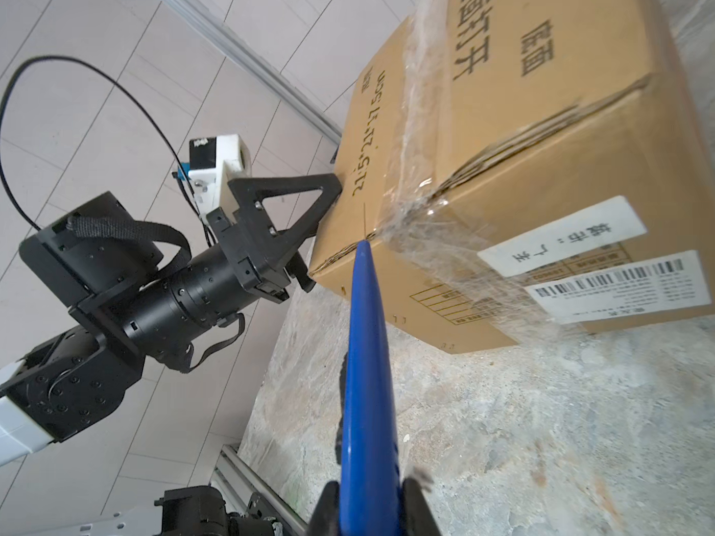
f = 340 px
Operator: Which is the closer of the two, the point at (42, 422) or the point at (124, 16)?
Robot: the point at (42, 422)
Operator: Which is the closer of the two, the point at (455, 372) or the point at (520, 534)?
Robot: the point at (520, 534)
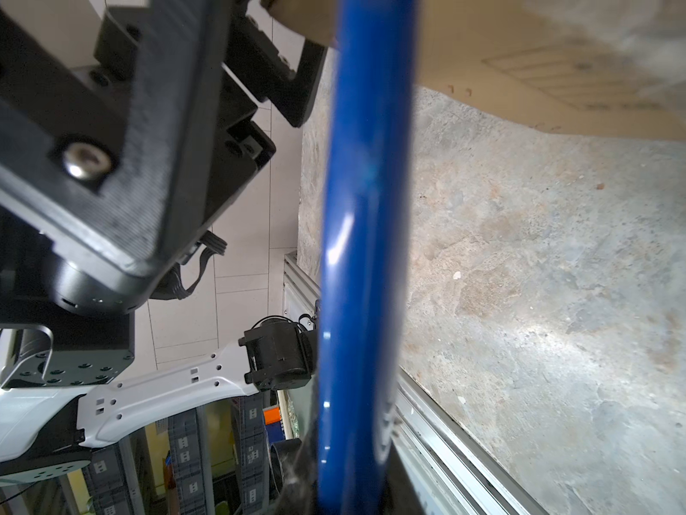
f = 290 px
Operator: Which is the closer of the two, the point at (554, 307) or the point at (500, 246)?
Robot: the point at (554, 307)
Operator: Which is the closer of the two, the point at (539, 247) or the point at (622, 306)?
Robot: the point at (622, 306)
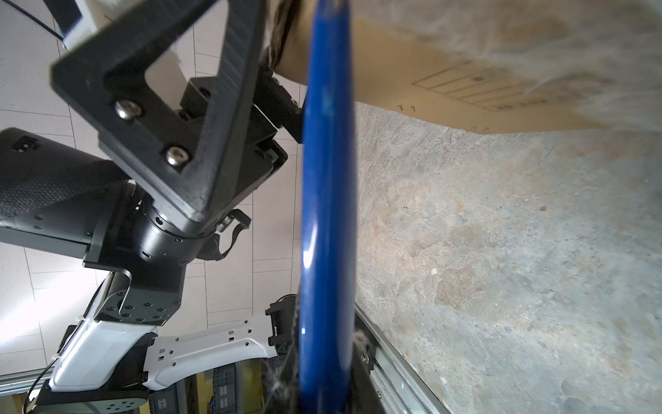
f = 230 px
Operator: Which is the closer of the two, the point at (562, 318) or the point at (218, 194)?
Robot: the point at (218, 194)
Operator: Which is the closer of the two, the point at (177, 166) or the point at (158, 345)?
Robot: the point at (177, 166)
